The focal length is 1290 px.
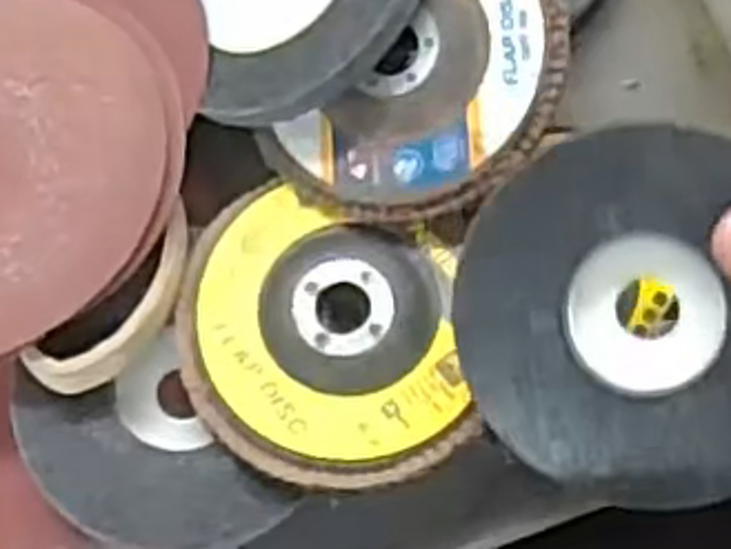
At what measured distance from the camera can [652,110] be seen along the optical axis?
15.75 inches

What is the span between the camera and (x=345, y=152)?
0.377 m

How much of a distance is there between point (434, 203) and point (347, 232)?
0.029 meters

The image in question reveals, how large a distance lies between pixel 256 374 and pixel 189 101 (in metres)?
0.083

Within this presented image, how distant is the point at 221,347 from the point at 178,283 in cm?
2.5

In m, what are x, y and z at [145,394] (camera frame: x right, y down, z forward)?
(-0.066, 0.036, 0.387)

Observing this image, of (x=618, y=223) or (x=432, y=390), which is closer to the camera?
(x=618, y=223)

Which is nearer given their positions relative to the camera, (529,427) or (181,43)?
(529,427)

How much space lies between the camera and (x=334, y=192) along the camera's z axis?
377 millimetres

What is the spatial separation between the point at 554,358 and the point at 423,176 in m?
0.067

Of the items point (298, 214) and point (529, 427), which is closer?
point (529, 427)

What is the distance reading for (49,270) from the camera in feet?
1.205

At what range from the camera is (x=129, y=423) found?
38.1 centimetres

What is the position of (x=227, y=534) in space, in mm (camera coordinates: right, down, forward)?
(-39, 73, 363)

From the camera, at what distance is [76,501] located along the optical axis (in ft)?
1.203

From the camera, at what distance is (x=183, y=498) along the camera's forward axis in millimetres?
368

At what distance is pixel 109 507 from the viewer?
367 millimetres

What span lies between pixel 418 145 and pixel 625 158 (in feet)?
0.214

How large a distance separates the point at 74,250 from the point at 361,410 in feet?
0.308

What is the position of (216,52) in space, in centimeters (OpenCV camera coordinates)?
(-4.5, -6.7, 38.3)

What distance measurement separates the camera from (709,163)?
0.325 m
